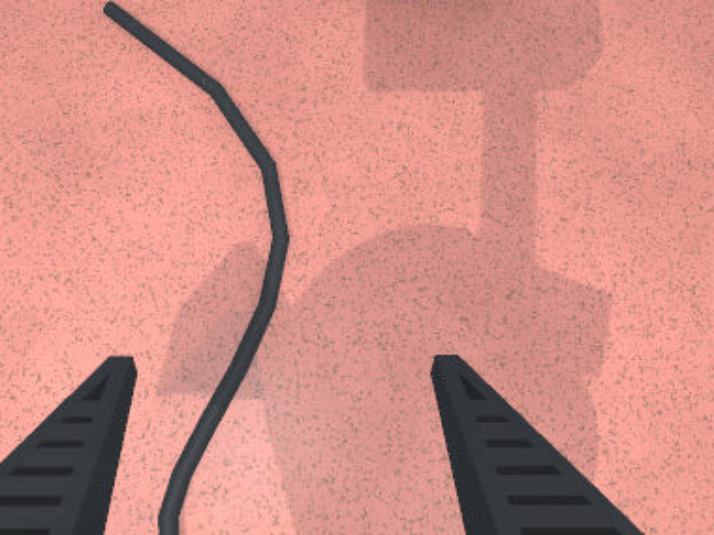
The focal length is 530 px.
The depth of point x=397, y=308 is 19.6 centimetres.
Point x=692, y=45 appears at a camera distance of 26.1 centimetres.
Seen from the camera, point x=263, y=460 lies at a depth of 17.2 centimetres.
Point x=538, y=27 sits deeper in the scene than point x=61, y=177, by 6.5 centimetres.
